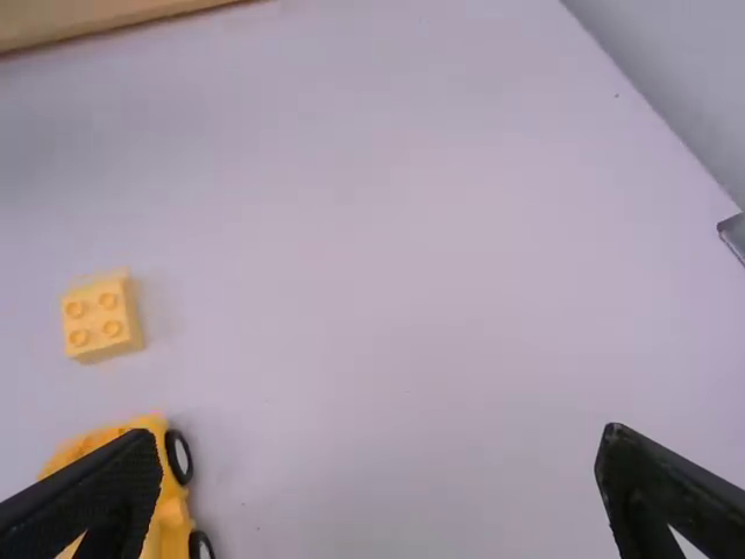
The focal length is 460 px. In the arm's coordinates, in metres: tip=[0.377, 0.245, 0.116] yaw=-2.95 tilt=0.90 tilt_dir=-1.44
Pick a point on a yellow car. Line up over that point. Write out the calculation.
Yellow car: pixel (171, 538)
Going straight down, the gripper lands at: (356, 481)
Error right in the image ≈ -0.079 m
Error up in the image ≈ -0.024 m
Image right, in the arm's axes = (cos(yaw), sin(yaw)) = (cos(-2.95), sin(-2.95)) = (-0.982, -0.190)
Image up, in the arm's axes = (-sin(yaw), cos(yaw)) = (0.190, -0.982)
Move = error right × image right + error up × image up = -0.079 × (-0.982, -0.190) + (-0.024) × (0.190, -0.982) = (0.073, 0.039) m
New position = tip + move = (0.377, 0.245) + (0.073, 0.039) = (0.450, 0.284) m
Length of the move = √(0.073² + 0.039²) = 0.083 m
Already lined up (within 0.02 m)? 0.083 ≥ 0.02, so no
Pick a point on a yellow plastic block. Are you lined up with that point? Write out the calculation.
Yellow plastic block: pixel (99, 311)
Going straight down, the gripper lands at: (356, 481)
Error right in the image ≈ -0.138 m
Error up in the image ≈ 0.082 m
Image right, in the arm's axes = (cos(yaw), sin(yaw)) = (cos(-2.95), sin(-2.95)) = (-0.982, -0.190)
Image up, in the arm's axes = (-sin(yaw), cos(yaw)) = (0.190, -0.982)
Move = error right × image right + error up × image up = -0.138 × (-0.982, -0.190) + 0.082 × (0.190, -0.982) = (0.151, -0.054) m
New position = tip + move = (0.377, 0.245) + (0.151, -0.054) = (0.528, 0.191) m
Length of the move = √(0.151² + (-0.054)²) = 0.160 m
Lined up (within 0.02 m)? 0.160 ≥ 0.02, so no
